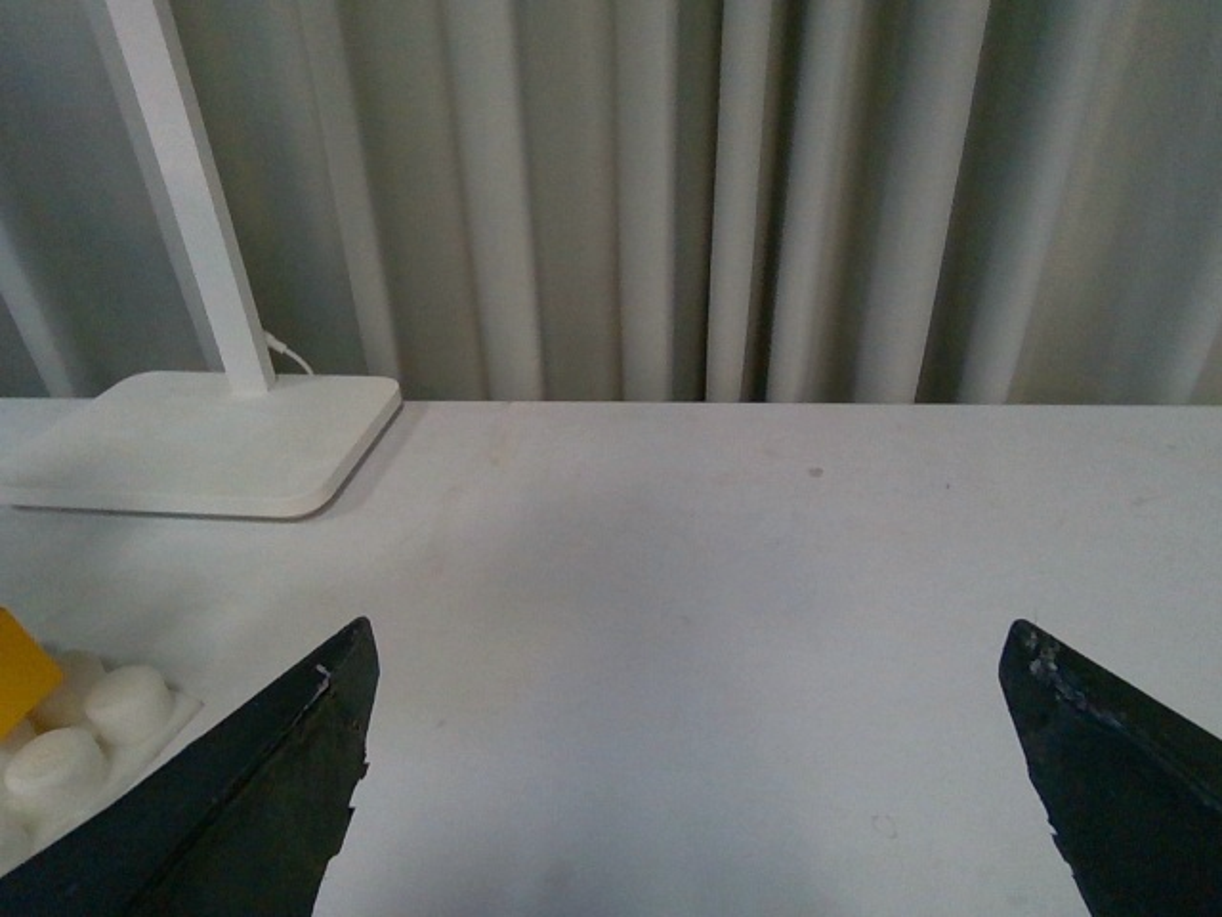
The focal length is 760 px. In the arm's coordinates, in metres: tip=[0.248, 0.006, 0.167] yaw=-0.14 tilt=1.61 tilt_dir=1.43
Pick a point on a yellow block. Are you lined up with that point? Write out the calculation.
Yellow block: pixel (31, 673)
Going straight down, the gripper lands: below the picture
Error right in the picture: about -0.211 m
Error up in the picture: about 0.118 m
Picture right, in the arm's axes = (cos(yaw), sin(yaw)) = (cos(-0.14), sin(-0.14)) = (0.990, -0.140)
Picture up, in the arm's axes = (-sin(yaw), cos(yaw)) = (0.140, 0.990)
Move = error right * picture right + error up * picture up = -0.211 * (0.990, -0.140) + 0.118 * (0.140, 0.990) = (-0.192, 0.146) m
Goal = tip + move = (0.248, 0.006) + (-0.192, 0.146) = (0.056, 0.152) m
Length of the move = sqrt((-0.192)^2 + 0.146^2) = 0.241 m
Lined up (within 0.02 m)? 0.241 >= 0.02, so no
